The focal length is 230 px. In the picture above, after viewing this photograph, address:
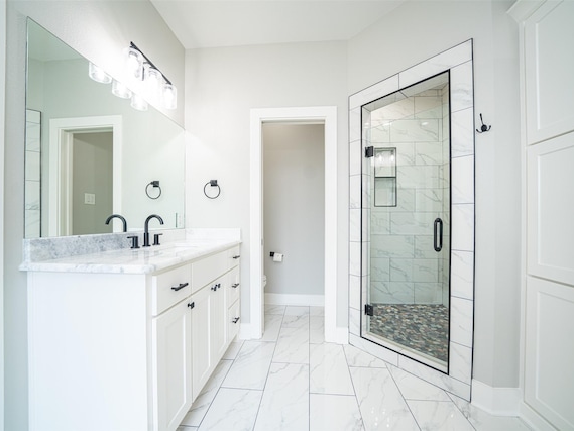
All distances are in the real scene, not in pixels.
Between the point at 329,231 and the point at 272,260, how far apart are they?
1.23 m

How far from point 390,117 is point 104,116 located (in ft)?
7.48

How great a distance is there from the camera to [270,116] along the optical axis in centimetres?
211

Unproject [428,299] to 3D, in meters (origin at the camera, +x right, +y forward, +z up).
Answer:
(1.50, 2.34, -0.88)

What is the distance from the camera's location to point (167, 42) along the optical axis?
6.43 ft

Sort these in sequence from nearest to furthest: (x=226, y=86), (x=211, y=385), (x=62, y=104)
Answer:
(x=62, y=104)
(x=211, y=385)
(x=226, y=86)

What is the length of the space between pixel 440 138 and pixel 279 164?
179 cm

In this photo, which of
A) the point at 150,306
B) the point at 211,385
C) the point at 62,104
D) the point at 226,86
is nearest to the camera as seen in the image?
the point at 150,306

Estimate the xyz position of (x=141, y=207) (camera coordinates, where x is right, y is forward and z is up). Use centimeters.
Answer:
(-101, 166, 6)

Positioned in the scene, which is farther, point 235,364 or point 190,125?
point 190,125

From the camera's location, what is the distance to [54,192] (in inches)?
43.0

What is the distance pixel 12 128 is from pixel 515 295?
2497 millimetres

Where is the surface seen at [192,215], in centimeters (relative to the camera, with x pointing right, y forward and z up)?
(-88, 219, 0)

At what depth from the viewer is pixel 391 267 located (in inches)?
94.2

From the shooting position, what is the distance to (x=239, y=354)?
1878 millimetres

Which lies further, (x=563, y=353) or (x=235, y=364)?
(x=235, y=364)

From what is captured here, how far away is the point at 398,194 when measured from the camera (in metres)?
2.40

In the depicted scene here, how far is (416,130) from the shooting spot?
90.1 inches

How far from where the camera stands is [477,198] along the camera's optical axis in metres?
1.31

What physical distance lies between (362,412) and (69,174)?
78.6 inches

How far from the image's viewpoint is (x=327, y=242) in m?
2.07

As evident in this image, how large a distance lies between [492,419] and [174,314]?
1790 millimetres

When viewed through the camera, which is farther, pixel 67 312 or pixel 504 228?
pixel 504 228
